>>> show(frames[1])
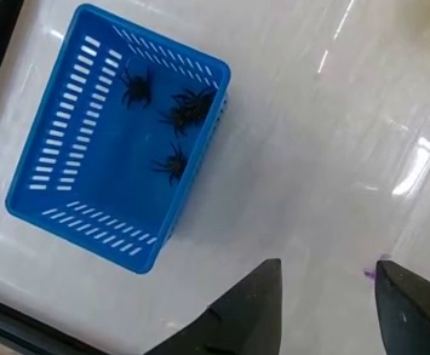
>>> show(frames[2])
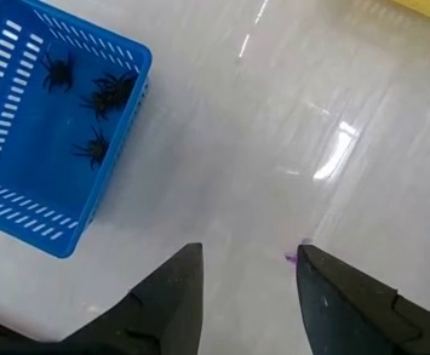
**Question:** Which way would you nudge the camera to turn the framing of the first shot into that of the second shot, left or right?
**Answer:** right

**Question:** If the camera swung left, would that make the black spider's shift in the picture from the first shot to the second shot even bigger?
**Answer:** no

